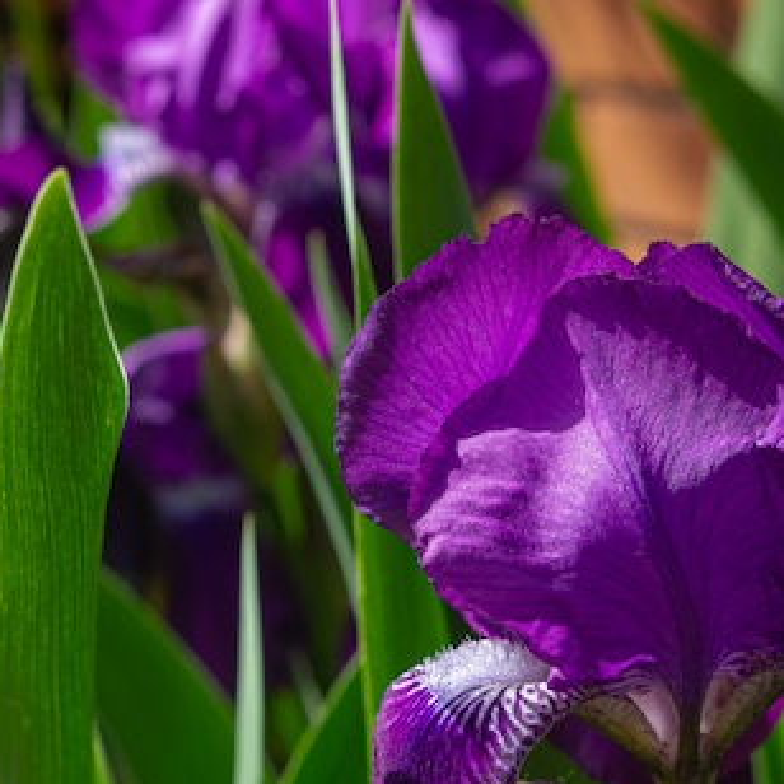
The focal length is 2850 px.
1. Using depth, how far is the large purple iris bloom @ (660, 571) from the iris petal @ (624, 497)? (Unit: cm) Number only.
1.3
